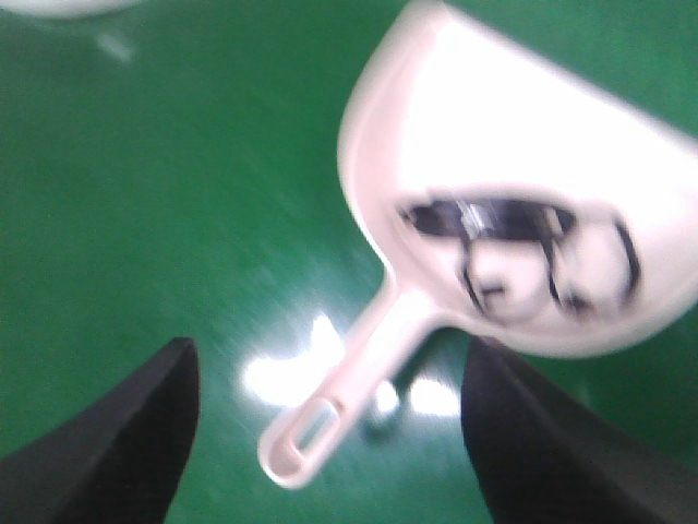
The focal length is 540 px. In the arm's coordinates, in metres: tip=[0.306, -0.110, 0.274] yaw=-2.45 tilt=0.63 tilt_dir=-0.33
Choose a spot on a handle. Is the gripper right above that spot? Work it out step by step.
Handle: pixel (301, 439)
Where the gripper would land: (460, 339)
Offset right in the picture ≈ -0.077 m
Offset up in the picture ≈ -0.052 m
Picture right, in the arm's axes = (cos(yaw), sin(yaw)) = (cos(-2.45), sin(-2.45)) = (-0.770, -0.638)
Picture up, in the arm's axes = (-sin(yaw), cos(yaw)) = (0.638, -0.770)
Move = offset right × picture right + offset up × picture up = -0.077 × (-0.770, -0.638) + (-0.052) × (0.638, -0.770) = (0.026, 0.089) m
Target = tip + move = (0.306, -0.110) + (0.026, 0.089) = (0.332, -0.021) m
Length of the move = √(0.026² + 0.089²) = 0.093 m
Lined up (within 0.02 m)? 0.093 ≥ 0.02, so no
